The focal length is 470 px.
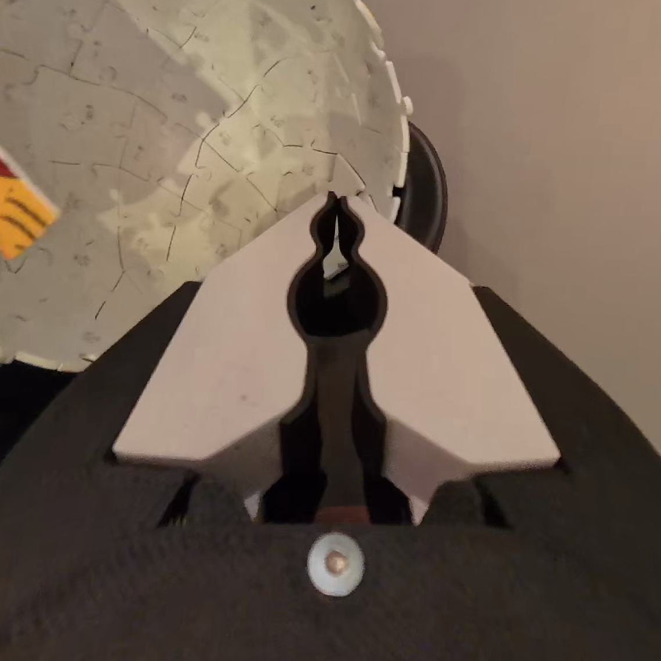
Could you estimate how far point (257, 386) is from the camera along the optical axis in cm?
7.7

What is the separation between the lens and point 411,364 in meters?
0.081

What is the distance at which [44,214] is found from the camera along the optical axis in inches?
2.40

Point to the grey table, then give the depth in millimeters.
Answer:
[590,35], 132 millimeters

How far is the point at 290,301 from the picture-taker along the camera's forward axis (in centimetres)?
9.2

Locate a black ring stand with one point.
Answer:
(425,186)

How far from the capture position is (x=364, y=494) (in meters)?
0.162

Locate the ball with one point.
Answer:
(139, 108)

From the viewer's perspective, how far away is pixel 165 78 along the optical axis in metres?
0.127

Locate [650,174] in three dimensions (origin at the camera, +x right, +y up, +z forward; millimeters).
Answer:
(89, 45, 122)

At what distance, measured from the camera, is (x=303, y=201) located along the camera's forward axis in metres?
0.162

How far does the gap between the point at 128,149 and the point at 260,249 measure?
7.2 cm

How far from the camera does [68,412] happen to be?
0.241ft

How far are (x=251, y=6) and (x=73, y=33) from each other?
1.85 inches

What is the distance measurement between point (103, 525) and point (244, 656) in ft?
0.078

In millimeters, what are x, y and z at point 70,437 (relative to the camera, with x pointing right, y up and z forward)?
(-37, -14, 71)
